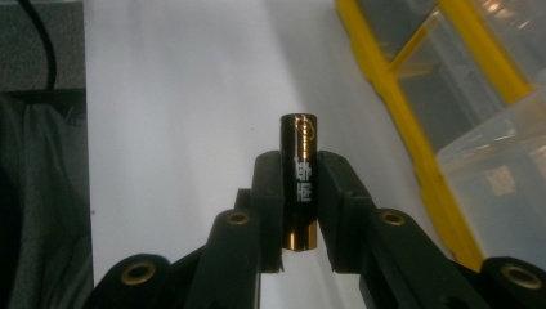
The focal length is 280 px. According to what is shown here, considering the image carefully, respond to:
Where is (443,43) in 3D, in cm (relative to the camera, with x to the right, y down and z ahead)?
(13.6, -8.9, 22.1)

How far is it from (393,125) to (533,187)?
5.29 inches

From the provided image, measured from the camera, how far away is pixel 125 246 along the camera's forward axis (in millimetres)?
210

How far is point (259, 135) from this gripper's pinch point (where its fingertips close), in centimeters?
15.9

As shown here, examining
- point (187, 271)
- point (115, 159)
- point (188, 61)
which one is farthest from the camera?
point (188, 61)

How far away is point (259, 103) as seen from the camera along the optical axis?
28.2cm

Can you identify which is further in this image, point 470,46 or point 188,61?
point 188,61

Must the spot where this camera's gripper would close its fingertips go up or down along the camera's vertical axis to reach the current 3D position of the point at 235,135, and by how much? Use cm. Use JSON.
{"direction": "up", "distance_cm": 2.4}

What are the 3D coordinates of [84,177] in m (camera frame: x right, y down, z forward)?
(-0.208, 0.025, 0.307)

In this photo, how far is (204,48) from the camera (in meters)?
0.30

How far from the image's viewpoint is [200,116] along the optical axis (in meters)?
0.27

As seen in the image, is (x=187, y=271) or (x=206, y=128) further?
(x=206, y=128)

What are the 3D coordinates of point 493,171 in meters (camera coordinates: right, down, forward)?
(0.167, 0.013, 0.209)

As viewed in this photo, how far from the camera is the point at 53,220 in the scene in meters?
0.27

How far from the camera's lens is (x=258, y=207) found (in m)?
0.07

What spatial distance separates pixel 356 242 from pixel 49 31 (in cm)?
138.8

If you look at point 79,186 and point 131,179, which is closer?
point 131,179

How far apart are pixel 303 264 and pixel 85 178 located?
0.831 feet

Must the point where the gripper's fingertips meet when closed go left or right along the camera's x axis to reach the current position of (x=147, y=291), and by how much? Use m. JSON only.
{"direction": "left", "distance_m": 0.032}

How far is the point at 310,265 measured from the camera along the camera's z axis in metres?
0.23

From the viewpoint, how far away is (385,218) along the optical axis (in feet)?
0.23

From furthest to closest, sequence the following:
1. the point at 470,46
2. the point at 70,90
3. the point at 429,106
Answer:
the point at 70,90 > the point at 429,106 > the point at 470,46

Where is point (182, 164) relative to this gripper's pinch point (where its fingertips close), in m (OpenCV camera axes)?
(-0.087, 0.002, 0.131)

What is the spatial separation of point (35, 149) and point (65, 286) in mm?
143

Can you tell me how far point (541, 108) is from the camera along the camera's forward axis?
171mm

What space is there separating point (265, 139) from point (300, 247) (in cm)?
17.9

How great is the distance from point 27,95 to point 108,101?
24.0 centimetres
